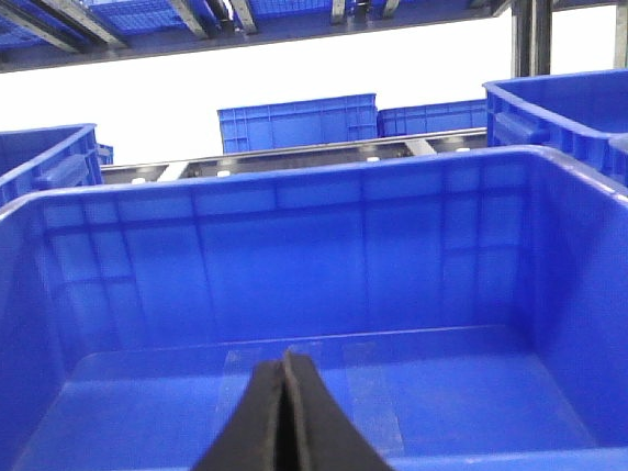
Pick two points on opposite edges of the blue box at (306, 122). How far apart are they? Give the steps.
Real size ≈ 42.3 cm
Edge pixels: (222, 131), (375, 115)
Size in pixels = √((375 − 222)² + (131 − 115)²) = 154 px
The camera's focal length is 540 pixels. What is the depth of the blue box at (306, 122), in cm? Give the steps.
Depth = focal length × real size / size in pixels = 540 × 42.3 / 154 = 148.3 cm
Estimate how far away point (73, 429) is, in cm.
42.3
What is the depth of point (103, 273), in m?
0.477
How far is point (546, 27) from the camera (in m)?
1.874
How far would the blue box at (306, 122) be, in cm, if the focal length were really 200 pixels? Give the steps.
Depth = focal length × real size / size in pixels = 200 × 42.3 / 154 = 54.9 cm
